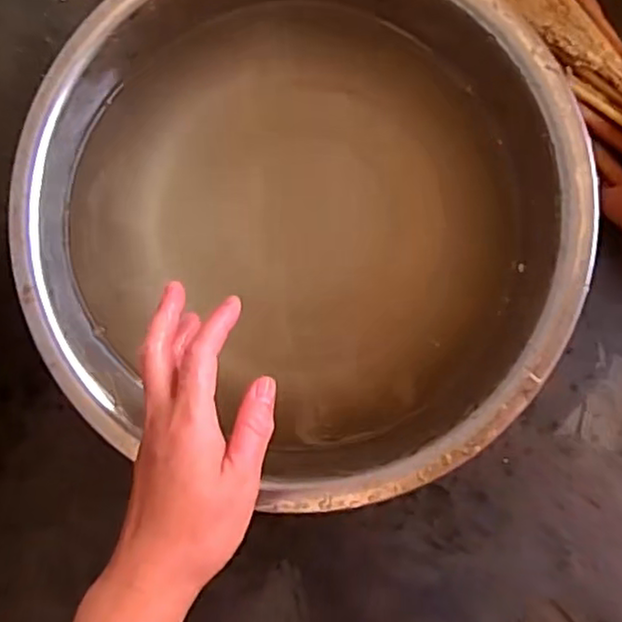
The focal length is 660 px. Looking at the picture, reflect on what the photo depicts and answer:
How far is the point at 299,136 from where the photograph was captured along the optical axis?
524mm

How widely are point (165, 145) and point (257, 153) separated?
0.075 m

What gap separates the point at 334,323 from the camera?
545 millimetres

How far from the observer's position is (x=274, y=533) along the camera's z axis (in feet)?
1.852

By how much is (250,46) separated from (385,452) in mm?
316

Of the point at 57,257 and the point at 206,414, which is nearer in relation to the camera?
the point at 206,414

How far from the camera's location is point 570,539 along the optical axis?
0.539 meters

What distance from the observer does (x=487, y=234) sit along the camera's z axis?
503 millimetres

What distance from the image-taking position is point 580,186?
15.62 inches

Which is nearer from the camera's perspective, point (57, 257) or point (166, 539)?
point (166, 539)

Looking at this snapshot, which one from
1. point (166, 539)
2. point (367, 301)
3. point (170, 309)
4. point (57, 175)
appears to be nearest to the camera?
point (166, 539)

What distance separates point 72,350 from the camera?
457mm

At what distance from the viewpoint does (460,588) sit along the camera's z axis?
55.6 centimetres

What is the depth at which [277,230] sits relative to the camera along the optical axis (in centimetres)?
54.4

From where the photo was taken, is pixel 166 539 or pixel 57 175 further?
pixel 57 175

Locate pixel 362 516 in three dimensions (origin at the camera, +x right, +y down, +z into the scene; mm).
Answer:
(40, 164, 562)

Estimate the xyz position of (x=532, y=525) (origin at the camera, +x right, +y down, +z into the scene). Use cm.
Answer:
(16.9, 16.3, 54.1)

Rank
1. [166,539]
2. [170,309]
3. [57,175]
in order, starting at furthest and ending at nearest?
[57,175], [170,309], [166,539]

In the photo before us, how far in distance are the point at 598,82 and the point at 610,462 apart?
284mm

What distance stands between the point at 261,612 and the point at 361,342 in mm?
239

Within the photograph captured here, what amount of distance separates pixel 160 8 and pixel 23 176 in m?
0.151

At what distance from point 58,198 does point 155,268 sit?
0.095 metres

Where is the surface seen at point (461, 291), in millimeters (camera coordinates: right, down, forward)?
(115, -18, 523)
